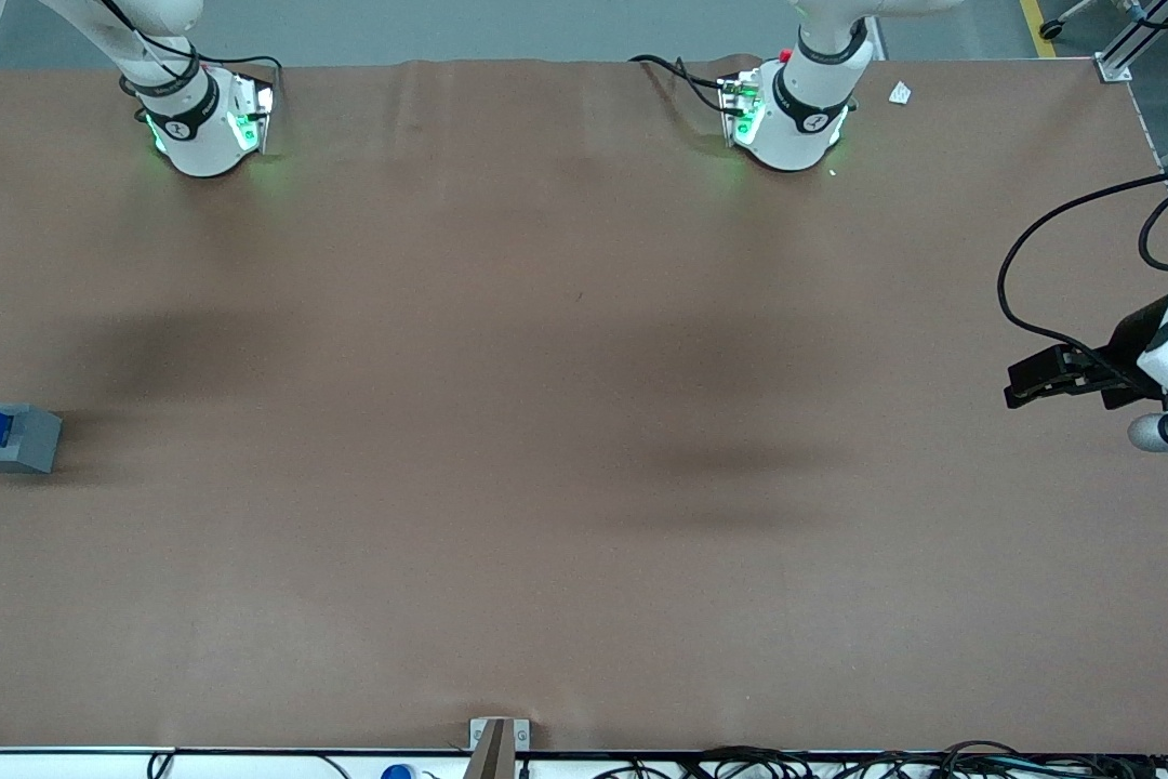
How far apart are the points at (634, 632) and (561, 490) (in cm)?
22.4
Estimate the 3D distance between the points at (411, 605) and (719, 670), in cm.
44.0
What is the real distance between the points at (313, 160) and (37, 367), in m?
0.582
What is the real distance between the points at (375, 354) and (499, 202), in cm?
34.5
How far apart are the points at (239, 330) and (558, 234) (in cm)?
56.5
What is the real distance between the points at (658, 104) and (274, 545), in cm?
103.0
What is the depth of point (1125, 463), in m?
1.071
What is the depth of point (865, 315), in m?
1.176
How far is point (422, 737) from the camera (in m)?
0.965
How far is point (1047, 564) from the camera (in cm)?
102.8
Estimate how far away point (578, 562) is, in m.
1.038
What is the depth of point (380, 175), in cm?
128.8
